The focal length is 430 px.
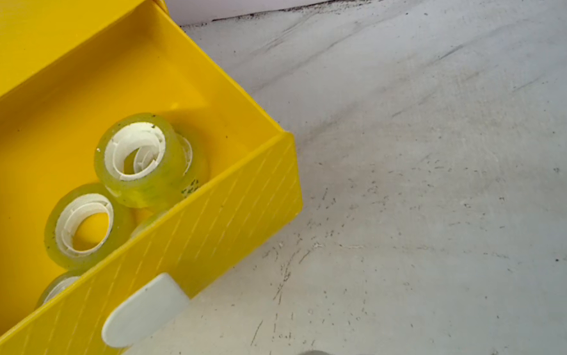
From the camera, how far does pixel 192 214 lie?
0.566 ft

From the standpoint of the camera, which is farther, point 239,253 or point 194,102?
point 194,102

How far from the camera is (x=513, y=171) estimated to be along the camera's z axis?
0.402 meters

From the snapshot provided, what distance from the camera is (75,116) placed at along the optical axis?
28.0 cm

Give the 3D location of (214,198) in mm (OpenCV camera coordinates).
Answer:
(-29, 8, 175)

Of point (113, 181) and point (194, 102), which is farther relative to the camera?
point (194, 102)

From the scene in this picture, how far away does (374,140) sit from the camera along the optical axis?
1.434ft

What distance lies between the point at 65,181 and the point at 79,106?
0.180ft

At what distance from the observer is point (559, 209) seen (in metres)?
0.380

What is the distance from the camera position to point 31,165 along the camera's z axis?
0.873ft

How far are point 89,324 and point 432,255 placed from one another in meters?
0.277

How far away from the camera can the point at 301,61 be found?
1.667 ft

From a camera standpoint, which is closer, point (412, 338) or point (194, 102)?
point (194, 102)

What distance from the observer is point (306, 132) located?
0.454 metres

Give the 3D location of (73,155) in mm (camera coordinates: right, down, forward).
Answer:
(-141, -14, 268)

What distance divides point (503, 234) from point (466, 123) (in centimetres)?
10.2

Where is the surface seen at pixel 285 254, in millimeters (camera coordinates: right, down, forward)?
(-2, 60, 387)

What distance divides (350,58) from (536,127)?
17.9cm

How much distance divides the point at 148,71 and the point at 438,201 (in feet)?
0.849

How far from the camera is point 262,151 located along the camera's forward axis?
0.176 metres

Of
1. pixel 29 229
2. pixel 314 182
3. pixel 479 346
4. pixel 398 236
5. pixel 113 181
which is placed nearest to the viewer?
pixel 113 181

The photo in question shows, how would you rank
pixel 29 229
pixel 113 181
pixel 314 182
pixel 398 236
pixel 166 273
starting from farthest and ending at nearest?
1. pixel 314 182
2. pixel 398 236
3. pixel 29 229
4. pixel 113 181
5. pixel 166 273

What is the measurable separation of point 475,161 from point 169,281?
316mm
